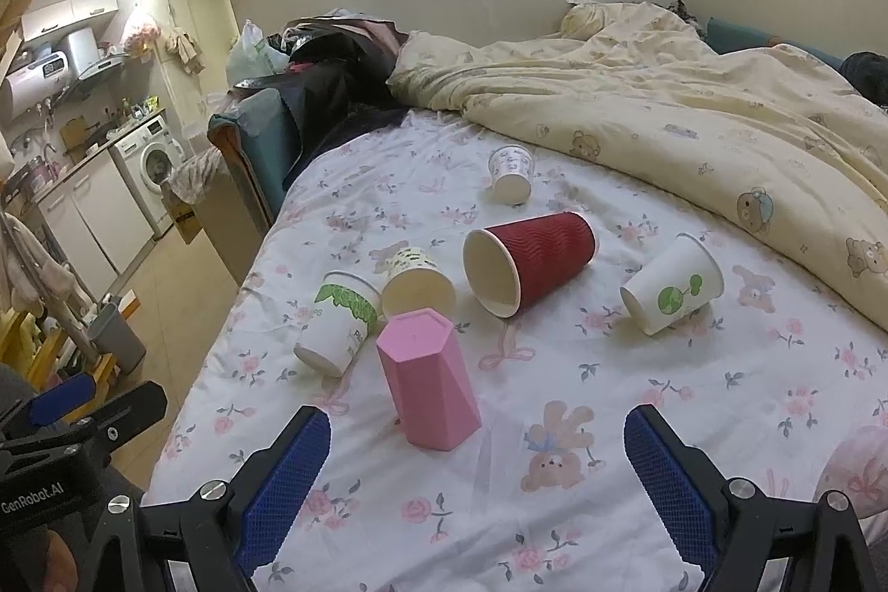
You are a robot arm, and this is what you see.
### will need to grip the pink cup at (417, 345), how wide is it
5.4 cm wide.

### In this picture, how far from the camera is the green leaf at (671, 300)?
30.0 cm, roughly.

### Which is nearer in depth, the pink cup at (417, 345) or the green-printed cup at (347, 302)?
The pink cup is nearer.

